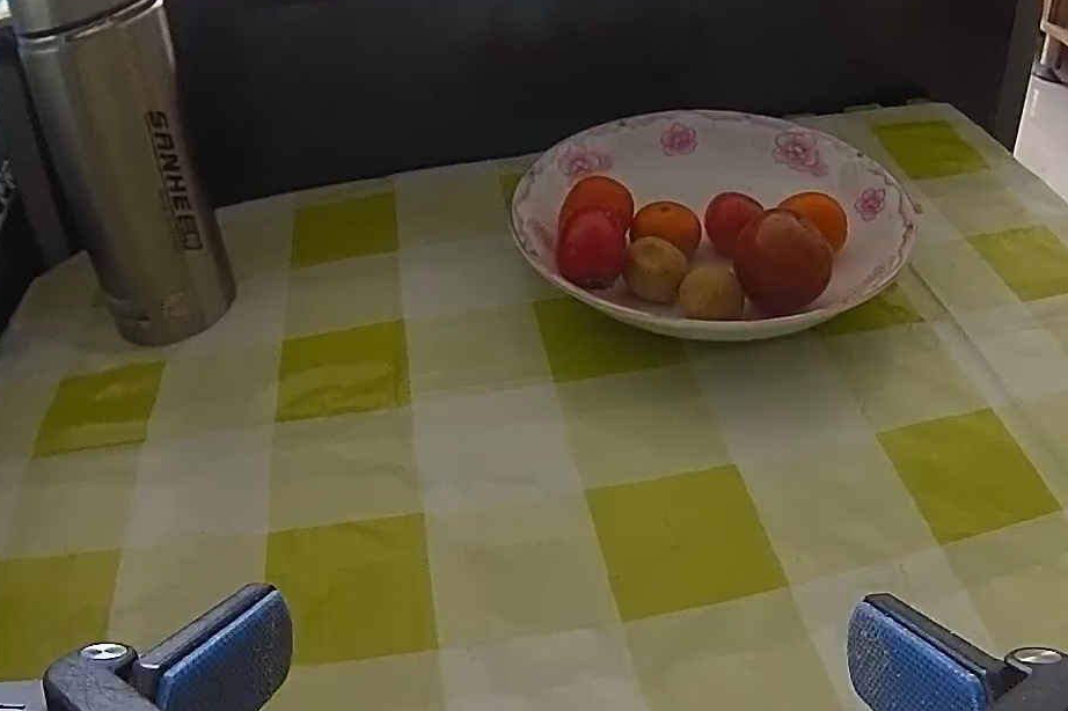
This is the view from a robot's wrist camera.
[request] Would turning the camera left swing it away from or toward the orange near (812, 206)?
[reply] away from
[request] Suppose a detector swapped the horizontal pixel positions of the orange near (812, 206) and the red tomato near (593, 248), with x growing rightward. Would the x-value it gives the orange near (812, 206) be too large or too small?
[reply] too small
